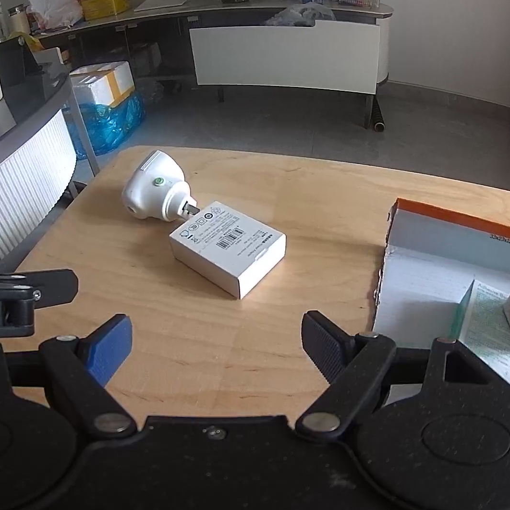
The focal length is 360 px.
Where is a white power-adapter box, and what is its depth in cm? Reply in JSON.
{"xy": [231, 248], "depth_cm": 27.1}
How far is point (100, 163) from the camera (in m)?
1.192
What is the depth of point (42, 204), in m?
0.611
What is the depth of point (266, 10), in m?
0.998
